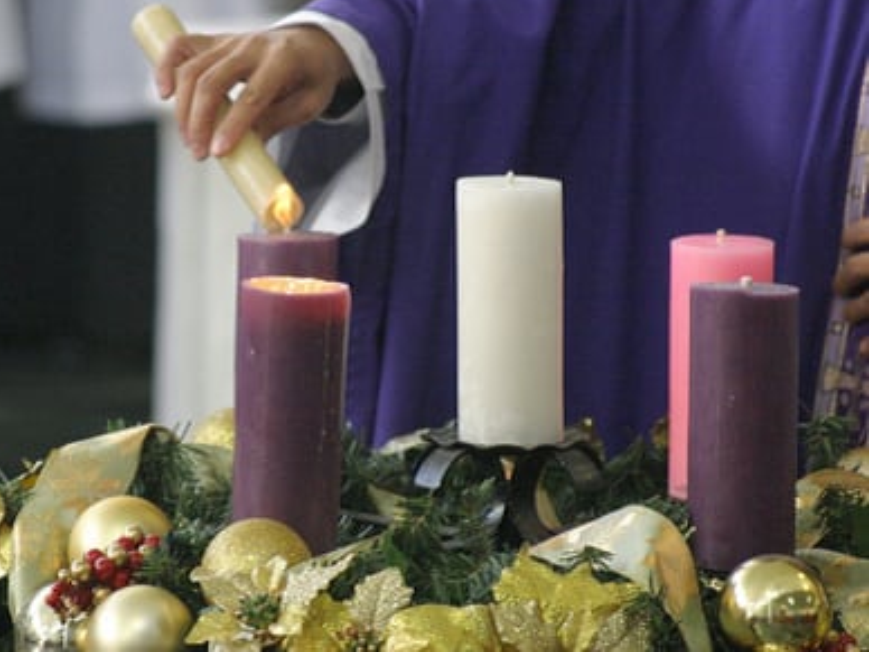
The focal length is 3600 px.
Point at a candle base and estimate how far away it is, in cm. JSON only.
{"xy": [511, 478], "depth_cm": 254.5}
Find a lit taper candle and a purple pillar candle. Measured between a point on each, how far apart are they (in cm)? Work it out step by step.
Lit taper candle: pixel (249, 146), depth ≈ 278.4 cm
Purple pillar candle: pixel (742, 420), depth ≈ 238.5 cm
Gap in the image plane ≈ 38.6 cm
Depth gap = 278.4 - 238.5 = 39.9 cm
Straight-line distance = √(gap in the image plane² + depth gap²) = √(38.6² + 39.9²) = 55.5 cm
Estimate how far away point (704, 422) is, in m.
2.404
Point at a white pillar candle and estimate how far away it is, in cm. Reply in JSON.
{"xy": [509, 310], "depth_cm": 249.9}
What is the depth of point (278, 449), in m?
2.416
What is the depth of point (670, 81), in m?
3.303
